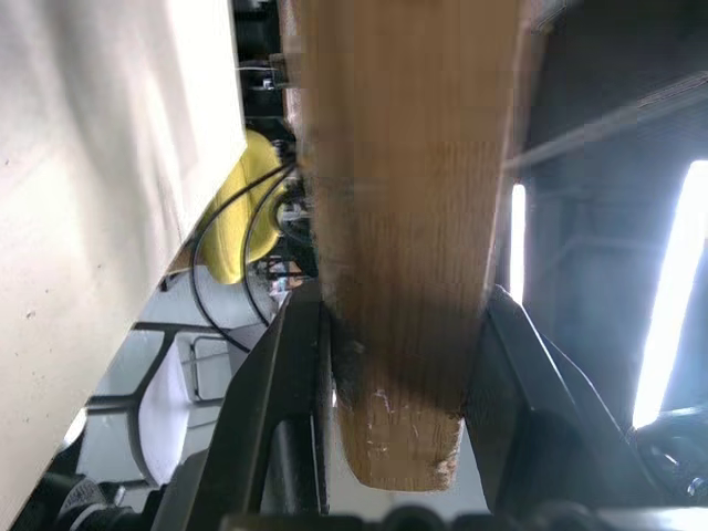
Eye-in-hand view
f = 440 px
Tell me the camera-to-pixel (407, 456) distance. Close to 9.3cm.
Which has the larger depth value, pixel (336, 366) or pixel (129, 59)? Probably pixel (129, 59).
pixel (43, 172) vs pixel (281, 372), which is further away That would be pixel (43, 172).
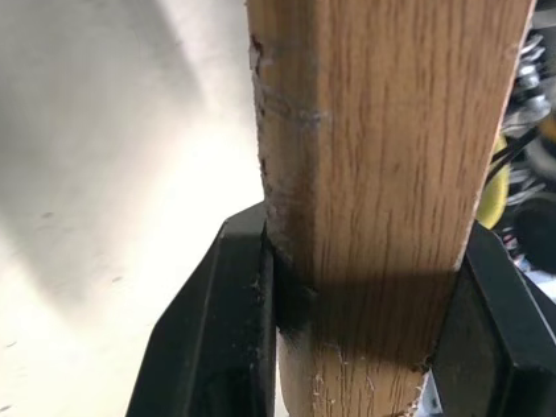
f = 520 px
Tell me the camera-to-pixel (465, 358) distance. Close to 6.8cm.
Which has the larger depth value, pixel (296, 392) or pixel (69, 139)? Probably pixel (69, 139).
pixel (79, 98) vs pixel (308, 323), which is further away That would be pixel (79, 98).
